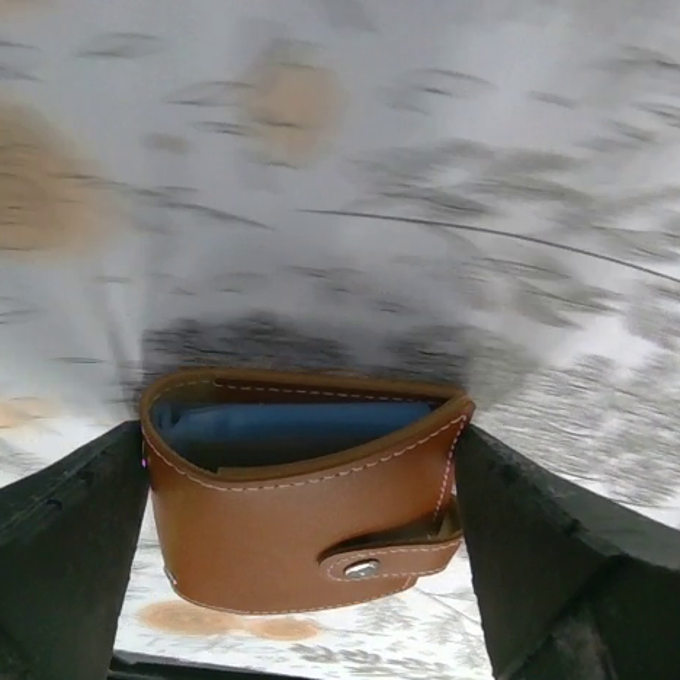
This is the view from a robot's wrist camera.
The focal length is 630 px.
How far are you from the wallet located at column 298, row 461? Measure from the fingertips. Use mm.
About 12 mm.
